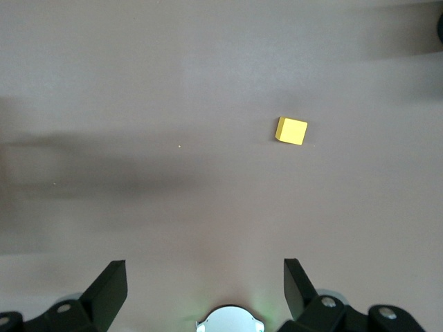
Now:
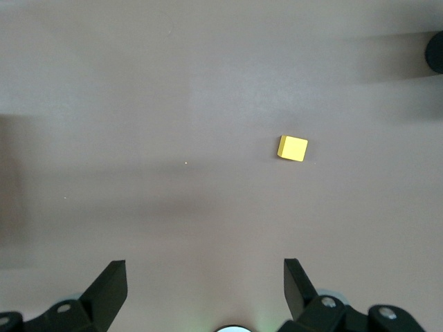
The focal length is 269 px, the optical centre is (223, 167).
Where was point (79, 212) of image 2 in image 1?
[70, 198]
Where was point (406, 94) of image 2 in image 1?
[413, 72]
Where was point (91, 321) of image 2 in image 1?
on the gripper
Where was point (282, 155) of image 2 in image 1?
[280, 138]
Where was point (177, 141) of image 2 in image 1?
[170, 123]
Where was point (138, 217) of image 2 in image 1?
[132, 202]
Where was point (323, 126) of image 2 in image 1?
[324, 106]
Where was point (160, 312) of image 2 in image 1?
[158, 294]
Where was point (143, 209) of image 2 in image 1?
[137, 195]
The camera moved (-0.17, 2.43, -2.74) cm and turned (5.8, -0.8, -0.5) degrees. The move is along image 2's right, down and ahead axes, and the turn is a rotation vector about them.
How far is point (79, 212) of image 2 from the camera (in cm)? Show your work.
Same point in image 1: (70, 198)
Lens distortion: small
Without the rotation = (70, 198) rotated by (-5.8, 0.8, 0.5) degrees = (72, 224)
Parallax in y = 224 - 212 = 12 px
Pixels from centre = 224 - 167 = 57 px
Depth = (focal length × move down - pixels from centre × move ahead) / parallax = (269 × 2.43 - 57 × (-2.74)) / 12 = (653.67 - (-156.18)) / 12 = 809.85 / 12 = 67.5 cm
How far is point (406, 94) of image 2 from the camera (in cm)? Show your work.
Same point in image 1: (413, 72)
Lens distortion: small
Without the rotation = (413, 72) rotated by (-5.8, 0.8, 0.5) degrees = (414, 103)
Parallax in y = 103 - 94 = 9 px, too small to triangulate
Depth by eye ≈ 62.3 cm
